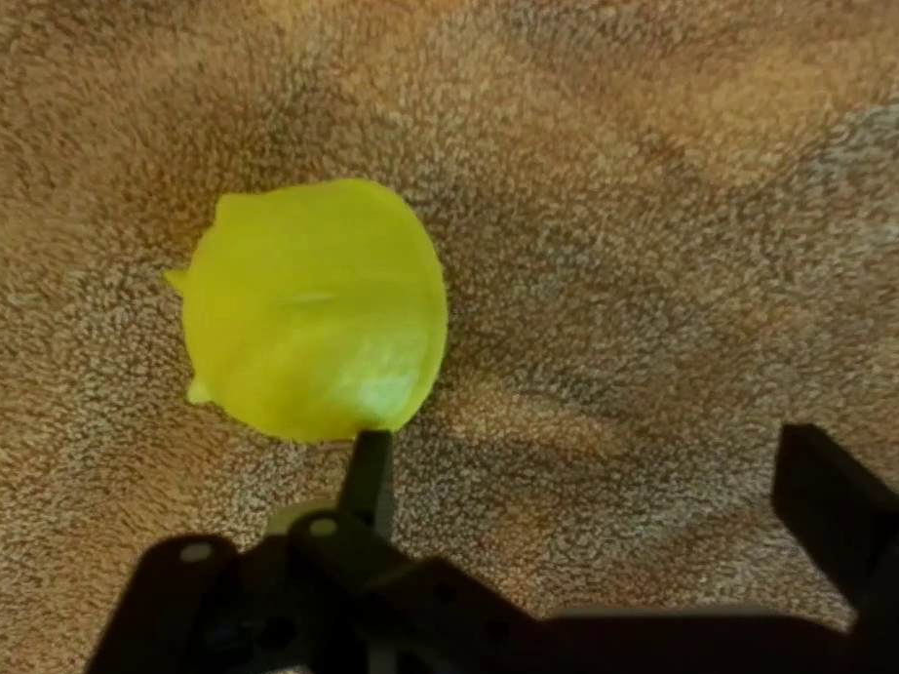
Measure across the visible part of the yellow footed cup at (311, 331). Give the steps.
Actual size ≈ 5.5 cm
Endpoints: (293, 186), (325, 439)
Apparent size = √((325 - 293)² + (439 - 186)²) = 255 px
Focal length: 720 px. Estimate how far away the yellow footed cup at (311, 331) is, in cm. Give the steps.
Distance = focal length · actual size / apparent size = 720 · 5.5 / 255 = 15.5 cm
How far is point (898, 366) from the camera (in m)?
0.19
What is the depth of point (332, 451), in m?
0.20
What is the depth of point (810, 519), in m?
0.14
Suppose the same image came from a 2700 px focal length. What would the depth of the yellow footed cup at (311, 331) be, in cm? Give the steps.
Distance = focal length · actual size / apparent size = 2700 · 5.5 / 255 = 58.2 cm
